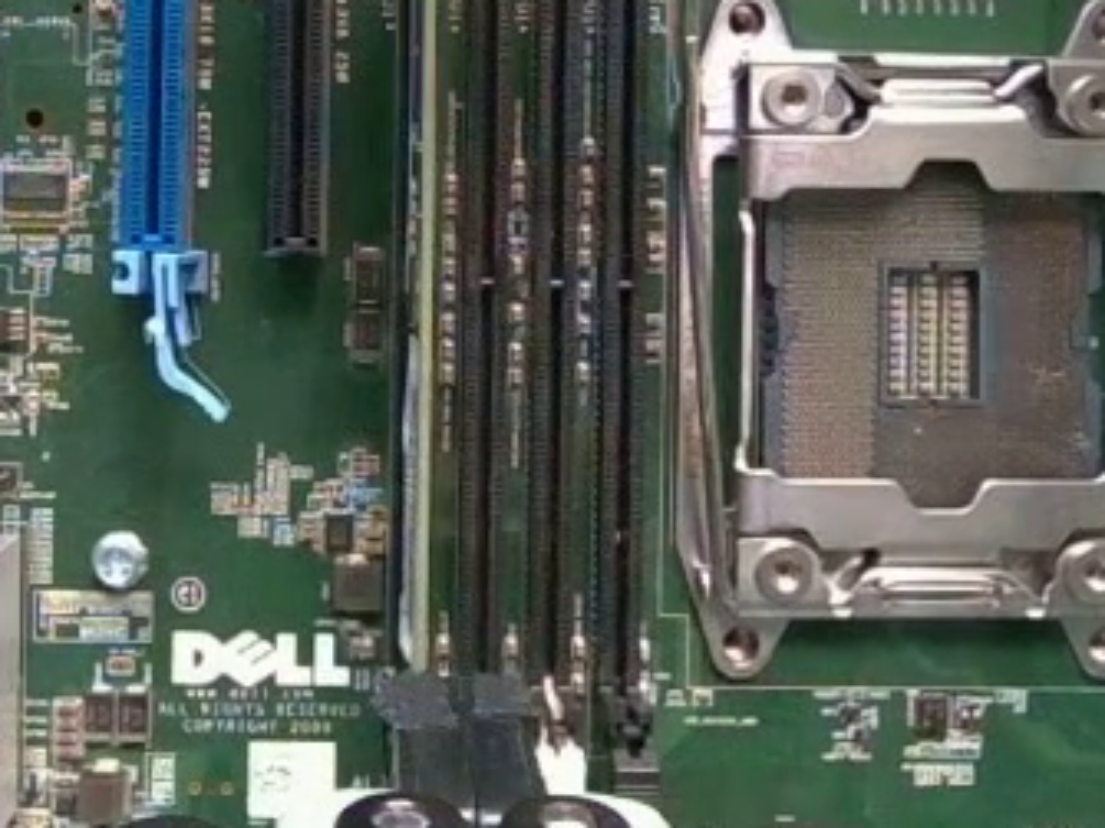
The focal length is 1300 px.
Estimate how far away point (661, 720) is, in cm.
19.6
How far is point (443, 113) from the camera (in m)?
0.196
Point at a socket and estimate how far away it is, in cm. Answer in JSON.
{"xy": [941, 295], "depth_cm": 19.6}
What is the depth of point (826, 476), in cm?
19.5
